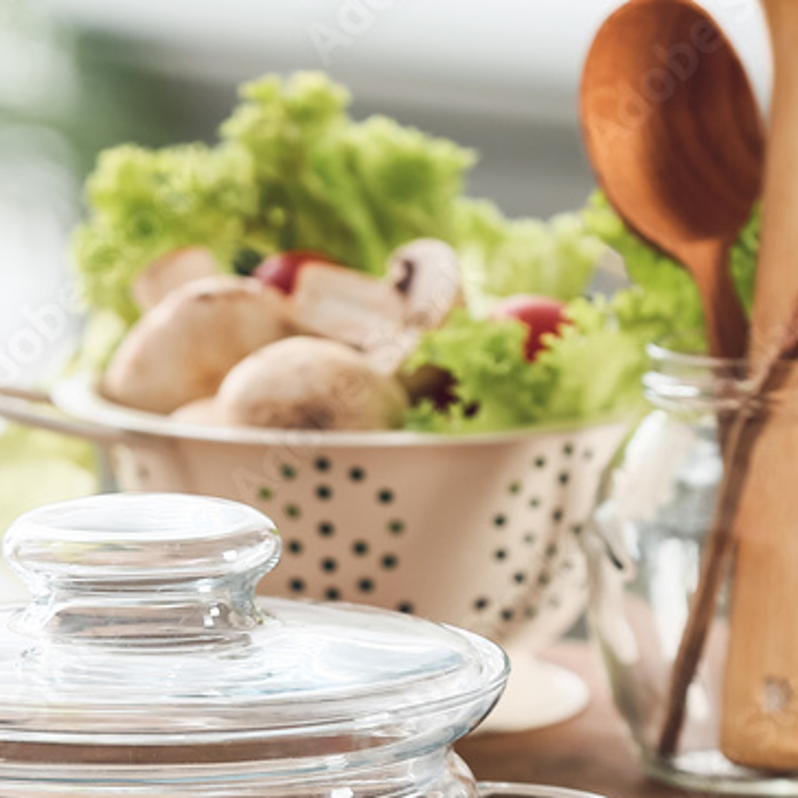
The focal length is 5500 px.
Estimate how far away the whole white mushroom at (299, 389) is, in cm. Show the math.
Edge pixels: (217, 394), (406, 401)
True span ≈ 5.1 cm
Span in the image = √((406 - 217)² + (401 - 394)²) = 189 px
Depth = focal length × true span / span in the image = 5500 × 5.1 / 189 = 148.4 cm
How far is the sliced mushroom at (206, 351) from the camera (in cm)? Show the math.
Edge pixels: (116, 402), (264, 284)
True span ≈ 5.2 cm
Span in the image = √((264 - 116)² + (402 - 284)²) = 189 px
Depth = focal length × true span / span in the image = 5500 × 5.2 / 189 = 151.3 cm
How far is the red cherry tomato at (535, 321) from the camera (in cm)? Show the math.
Edge pixels: (502, 300), (537, 354)
True span ≈ 1.8 cm
Span in the image = √((537 - 502)² + (354 - 300)²) = 64 px
Depth = focal length × true span / span in the image = 5500 × 1.8 / 64 = 154.7 cm
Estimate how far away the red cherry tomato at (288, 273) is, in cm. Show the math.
Edge pixels: (253, 276), (331, 259)
True span ≈ 2.3 cm
Span in the image = √((331 - 253)² + (276 - 259)²) = 80 px
Depth = focal length × true span / span in the image = 5500 × 2.3 / 80 = 158.1 cm
